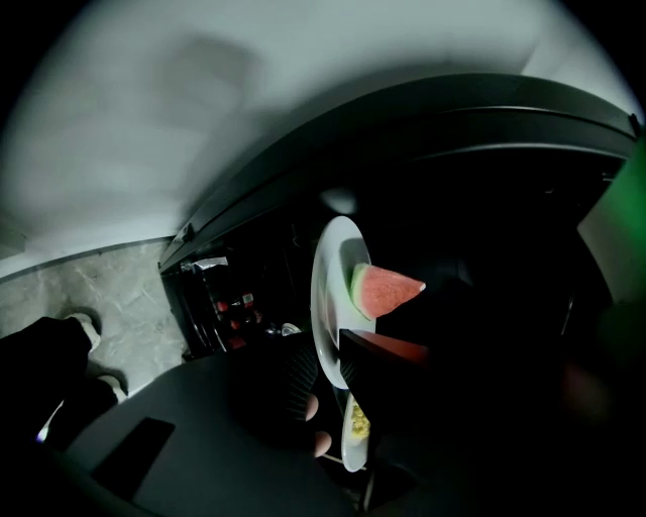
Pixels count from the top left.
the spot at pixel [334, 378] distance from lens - 10 centimeters
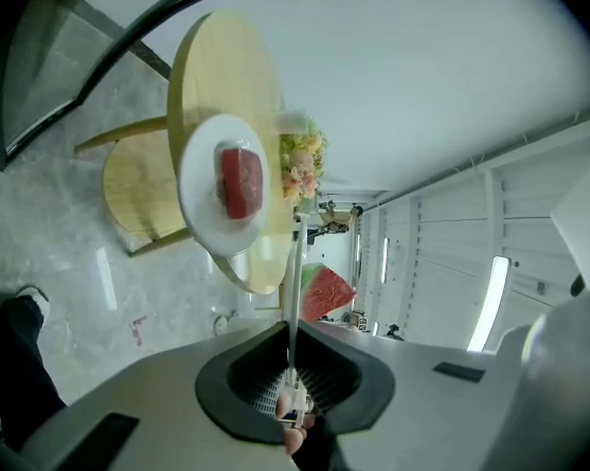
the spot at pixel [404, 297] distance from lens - 290 centimeters
